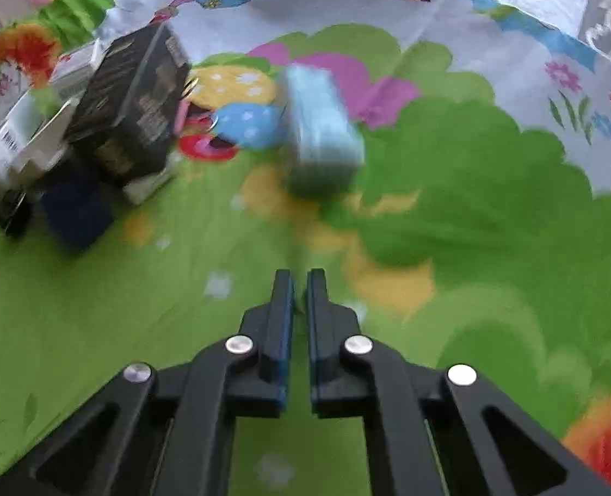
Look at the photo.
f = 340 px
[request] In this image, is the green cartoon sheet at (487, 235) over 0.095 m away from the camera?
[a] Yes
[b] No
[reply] [a] Yes
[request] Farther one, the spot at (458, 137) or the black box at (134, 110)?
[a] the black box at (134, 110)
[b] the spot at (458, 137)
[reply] [b] the spot at (458, 137)
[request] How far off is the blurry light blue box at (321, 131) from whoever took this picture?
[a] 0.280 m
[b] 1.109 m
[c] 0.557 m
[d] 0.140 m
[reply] [d] 0.140 m
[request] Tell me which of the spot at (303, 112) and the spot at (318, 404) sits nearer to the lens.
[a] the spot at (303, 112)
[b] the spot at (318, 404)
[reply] [b] the spot at (318, 404)
